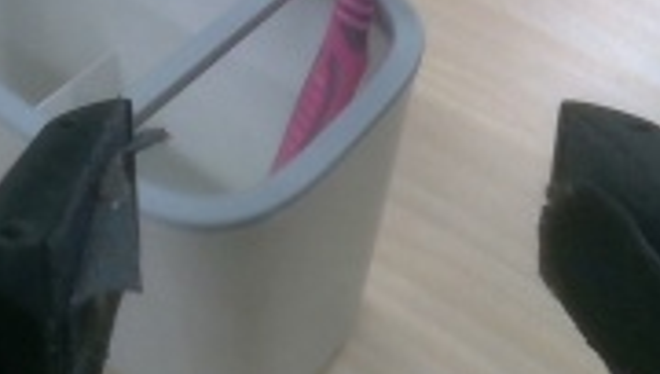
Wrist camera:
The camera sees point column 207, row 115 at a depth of 0.235 m.
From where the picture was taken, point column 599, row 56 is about 0.329 m away.
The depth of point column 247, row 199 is 0.135 m.
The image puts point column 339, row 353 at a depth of 0.246 m.
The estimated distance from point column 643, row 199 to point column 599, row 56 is 0.266 m.
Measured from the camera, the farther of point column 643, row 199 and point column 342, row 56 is point column 342, row 56.
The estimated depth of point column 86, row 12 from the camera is 0.244 m.
